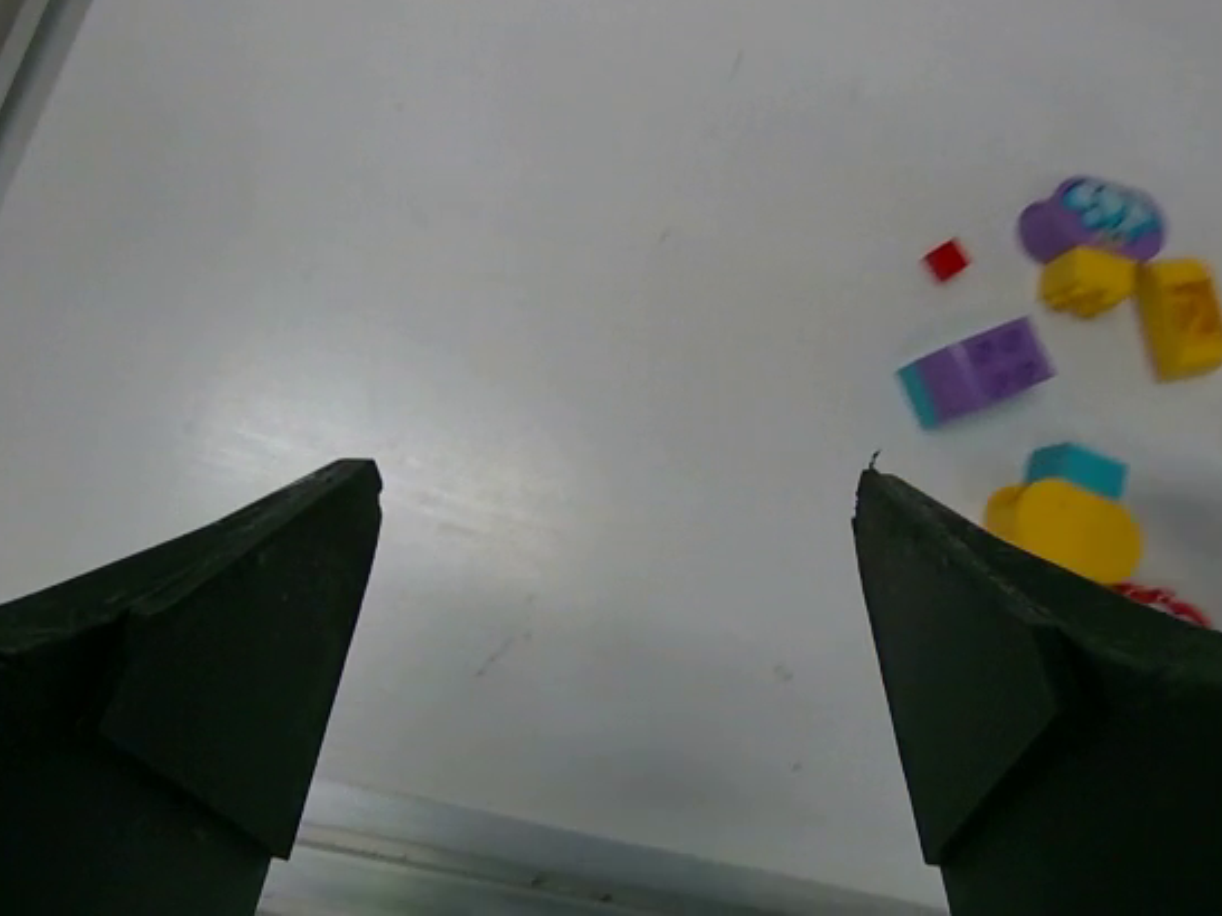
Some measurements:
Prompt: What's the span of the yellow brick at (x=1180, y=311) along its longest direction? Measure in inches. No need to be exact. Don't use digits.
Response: two inches

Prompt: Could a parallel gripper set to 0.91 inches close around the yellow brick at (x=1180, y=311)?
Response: no

